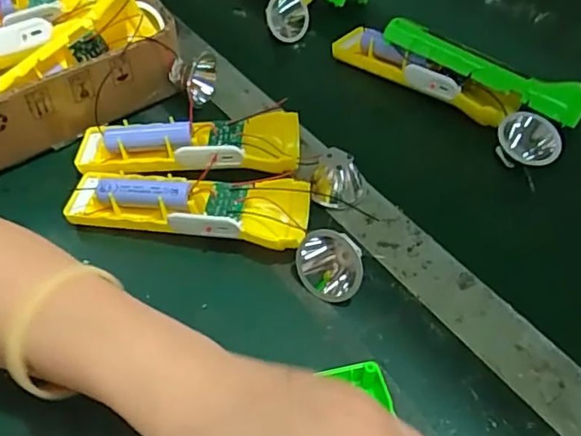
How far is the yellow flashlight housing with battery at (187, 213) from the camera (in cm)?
38.1
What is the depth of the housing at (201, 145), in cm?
41.7
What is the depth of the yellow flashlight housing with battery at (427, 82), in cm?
47.1
